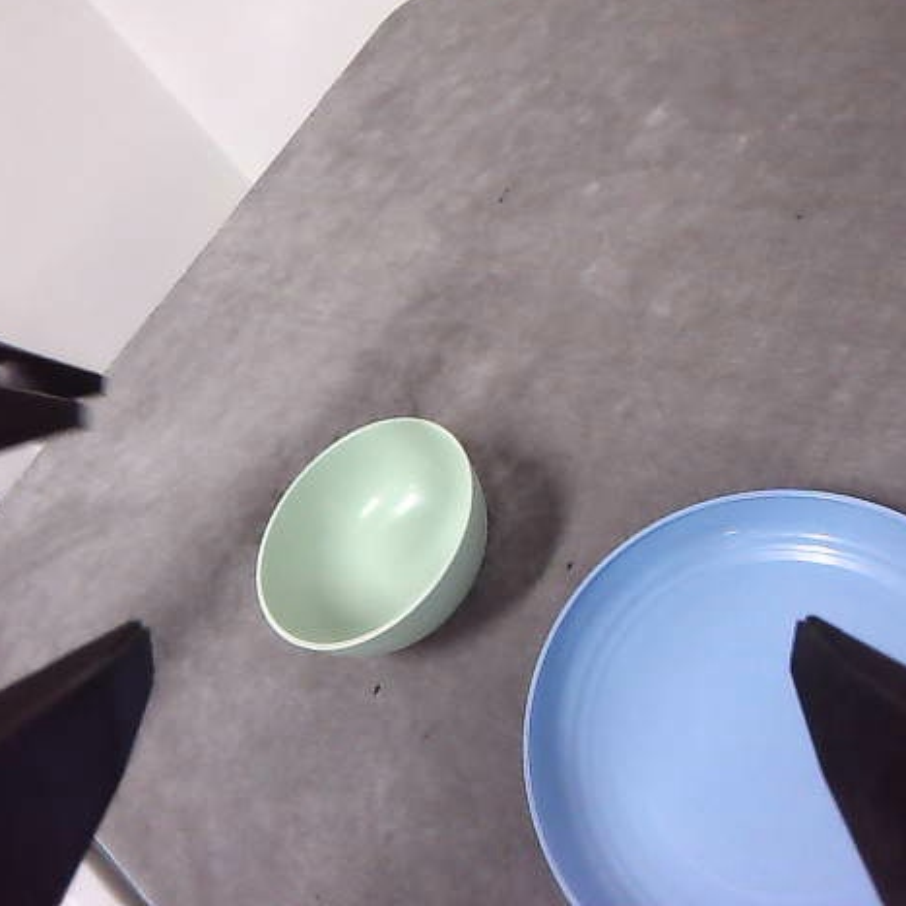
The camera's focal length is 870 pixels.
The three-part move needed to put the fingertips on the blue plate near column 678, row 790 is 3.3 inches to the right, 7.4 inches down and 6.8 inches forward.
The green bowl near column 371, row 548 is located 15.8 inches from the end effector's fingertips.
